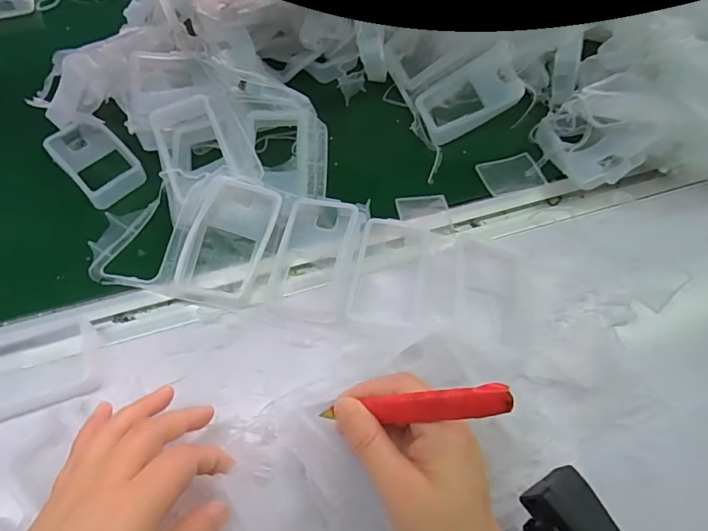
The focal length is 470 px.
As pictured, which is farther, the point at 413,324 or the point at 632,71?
the point at 632,71

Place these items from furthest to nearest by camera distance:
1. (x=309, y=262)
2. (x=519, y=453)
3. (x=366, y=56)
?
1. (x=366, y=56)
2. (x=309, y=262)
3. (x=519, y=453)

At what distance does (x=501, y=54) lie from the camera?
46.5 cm

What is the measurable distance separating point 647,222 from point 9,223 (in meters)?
1.207

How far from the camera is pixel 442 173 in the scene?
0.445 metres

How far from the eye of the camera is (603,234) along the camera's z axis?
1.371ft

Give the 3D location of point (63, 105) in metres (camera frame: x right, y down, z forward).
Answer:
(-0.264, -0.145, 0.409)

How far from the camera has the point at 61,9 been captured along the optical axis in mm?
570

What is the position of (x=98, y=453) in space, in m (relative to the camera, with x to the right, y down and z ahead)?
(-0.134, 0.099, 0.238)

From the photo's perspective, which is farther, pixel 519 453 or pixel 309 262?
pixel 309 262

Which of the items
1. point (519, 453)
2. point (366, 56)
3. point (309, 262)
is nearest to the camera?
point (519, 453)

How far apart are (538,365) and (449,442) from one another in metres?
0.129

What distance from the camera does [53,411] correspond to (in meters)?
0.308

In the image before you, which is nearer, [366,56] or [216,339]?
[216,339]

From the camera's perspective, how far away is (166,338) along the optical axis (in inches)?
13.46

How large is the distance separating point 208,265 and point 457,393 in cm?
22.1

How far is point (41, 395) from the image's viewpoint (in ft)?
1.022

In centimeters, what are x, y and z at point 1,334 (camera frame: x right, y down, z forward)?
(-26.4, 5.2, 33.5)

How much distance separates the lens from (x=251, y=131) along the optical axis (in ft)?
1.349

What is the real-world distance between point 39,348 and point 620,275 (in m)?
0.457

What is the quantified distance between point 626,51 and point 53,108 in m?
0.530

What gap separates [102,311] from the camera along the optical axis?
353 mm

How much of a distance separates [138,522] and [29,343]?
0.647ft
